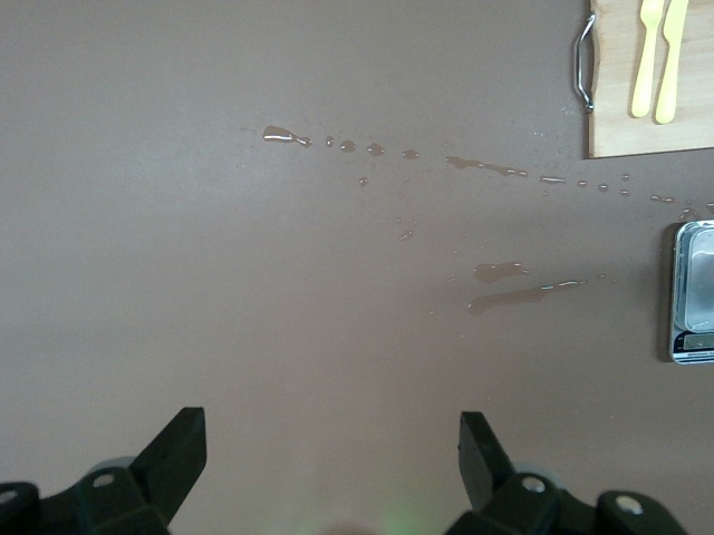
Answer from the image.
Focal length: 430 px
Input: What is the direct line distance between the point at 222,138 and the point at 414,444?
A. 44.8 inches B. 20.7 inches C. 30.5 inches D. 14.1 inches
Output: B
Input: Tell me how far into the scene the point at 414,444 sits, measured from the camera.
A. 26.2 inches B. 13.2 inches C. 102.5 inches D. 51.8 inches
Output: A
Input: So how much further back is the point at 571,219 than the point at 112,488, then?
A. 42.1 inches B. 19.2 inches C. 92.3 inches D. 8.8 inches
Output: B
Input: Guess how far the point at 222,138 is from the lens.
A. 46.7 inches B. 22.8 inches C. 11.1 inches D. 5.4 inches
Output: B
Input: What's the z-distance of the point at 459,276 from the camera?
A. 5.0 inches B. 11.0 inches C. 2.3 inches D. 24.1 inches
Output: D
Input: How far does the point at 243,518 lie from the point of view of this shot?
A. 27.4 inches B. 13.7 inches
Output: A
